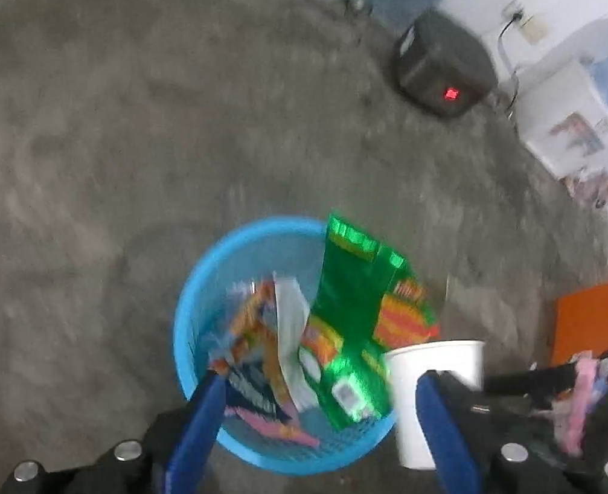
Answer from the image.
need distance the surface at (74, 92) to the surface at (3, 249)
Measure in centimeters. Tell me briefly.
Somewhere around 31.8 centimetres.
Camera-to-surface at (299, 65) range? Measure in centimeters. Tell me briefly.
Estimated at 79.5 centimetres.
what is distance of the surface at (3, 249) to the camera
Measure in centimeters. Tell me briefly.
42.8 centimetres from the camera.
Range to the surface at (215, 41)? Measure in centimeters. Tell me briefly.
Maybe 72.6 centimetres.
